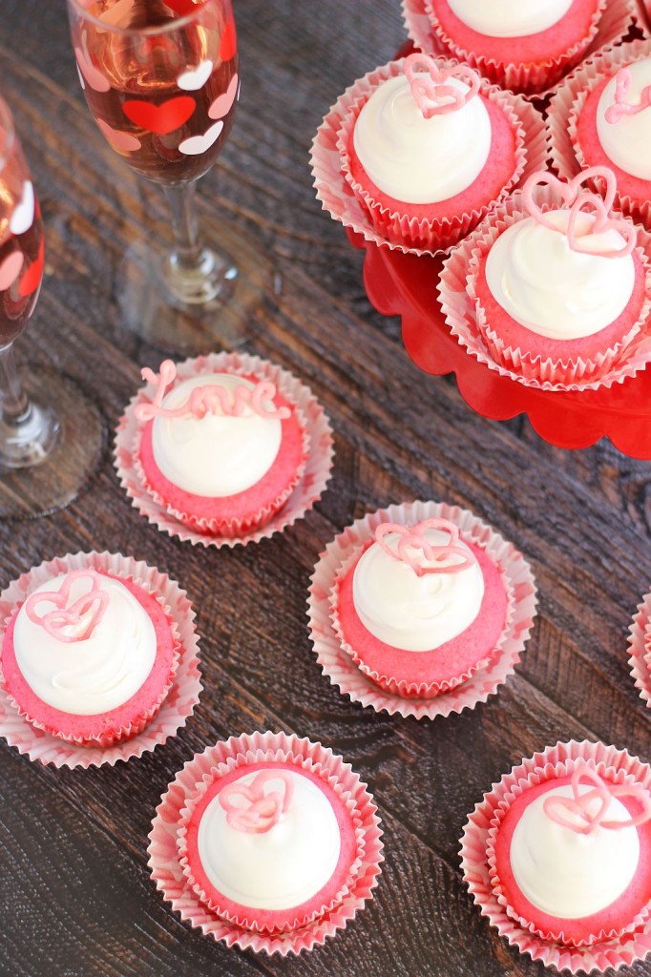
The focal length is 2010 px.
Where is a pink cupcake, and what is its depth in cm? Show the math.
Pixel: (267, 842)
Opposite edges: (154, 828), (380, 856)
Size in pixels = √((380 − 154)² + (856 − 828)²) = 228 px
Physical size ≈ 8.1 cm
Distance = focal length × physical size / size in pixels = 2010 × 8.1 / 228 = 71.4 cm
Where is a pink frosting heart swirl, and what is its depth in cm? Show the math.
Pixel: (426, 547)
Opposite edges: (375, 532), (475, 560)
Size in pixels = √((475 − 375)² + (560 − 532)²) = 104 px
Physical size ≈ 3.7 cm
Distance = focal length × physical size / size in pixels = 2010 × 3.7 / 104 = 71.5 cm
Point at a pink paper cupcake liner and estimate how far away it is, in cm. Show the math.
Pixel: (345, 194)
Opposite edges: (314, 176), (544, 135)
Size in pixels = √((544 − 314)² + (176 − 135)²) = 234 px
Physical size ≈ 8.9 cm
Distance = focal length × physical size / size in pixels = 2010 × 8.9 / 234 = 76.4 cm
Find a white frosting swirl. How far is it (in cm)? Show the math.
Pixel: (89, 656)
Opposite edges: (21, 670), (155, 634)
Size in pixels = √((155 − 21)² + (670 − 634)²) = 139 px
Physical size ≈ 5.0 cm
Distance = focal length × physical size / size in pixels = 2010 × 5.0 / 139 = 72.3 cm
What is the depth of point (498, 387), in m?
0.730
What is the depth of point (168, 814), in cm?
73.9
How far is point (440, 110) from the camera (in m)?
0.720
